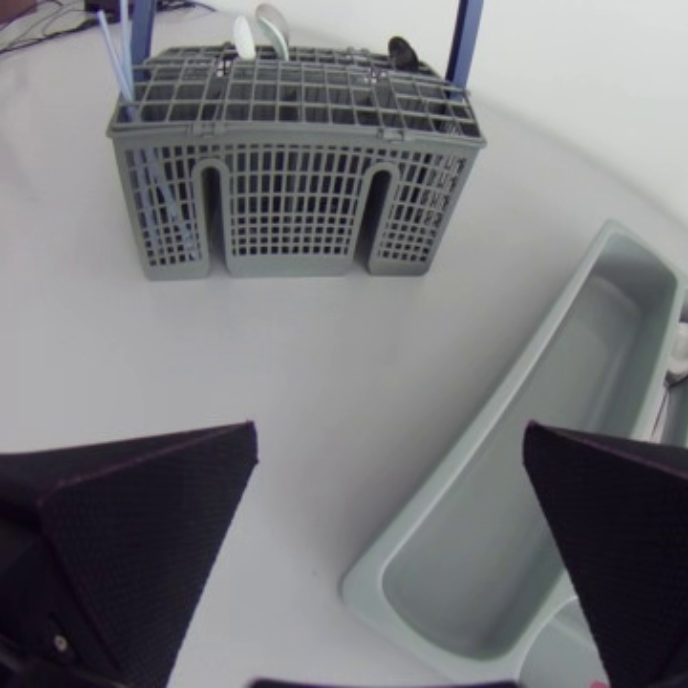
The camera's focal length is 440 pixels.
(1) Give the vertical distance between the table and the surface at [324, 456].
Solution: 0.0 inches.
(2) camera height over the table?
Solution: 9.0 inches.
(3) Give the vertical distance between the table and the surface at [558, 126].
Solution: 0.7 inches.
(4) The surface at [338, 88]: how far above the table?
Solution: 5.0 inches.
